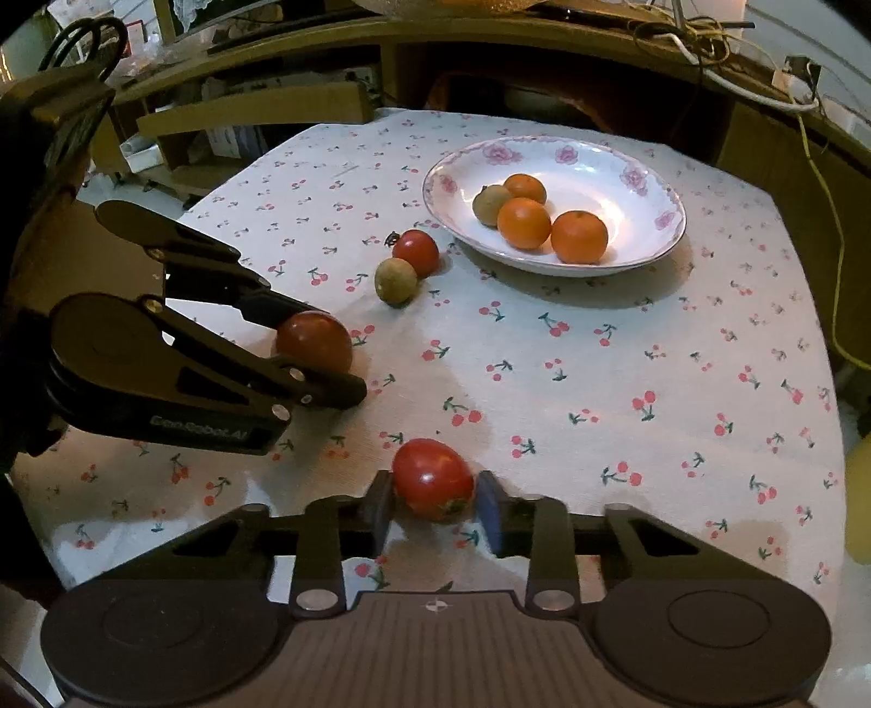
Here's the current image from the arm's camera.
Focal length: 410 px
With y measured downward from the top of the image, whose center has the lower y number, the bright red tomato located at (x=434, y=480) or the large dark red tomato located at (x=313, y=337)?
the large dark red tomato

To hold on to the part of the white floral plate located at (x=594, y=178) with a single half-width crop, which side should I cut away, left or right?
left

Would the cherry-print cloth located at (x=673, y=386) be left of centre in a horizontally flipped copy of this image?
yes

